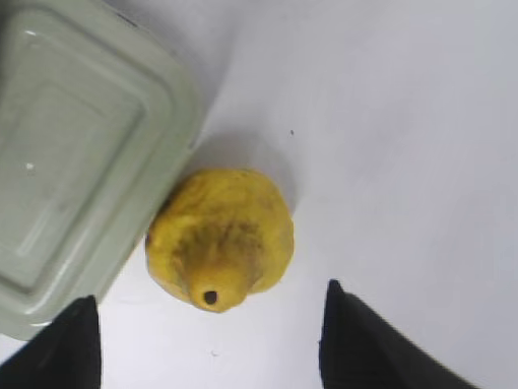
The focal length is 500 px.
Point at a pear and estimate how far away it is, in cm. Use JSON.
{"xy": [219, 238], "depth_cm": 20.7}
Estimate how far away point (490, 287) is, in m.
0.296
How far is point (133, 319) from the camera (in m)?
0.287
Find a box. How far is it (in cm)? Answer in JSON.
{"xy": [31, 172], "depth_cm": 21.1}
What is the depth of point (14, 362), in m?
0.088
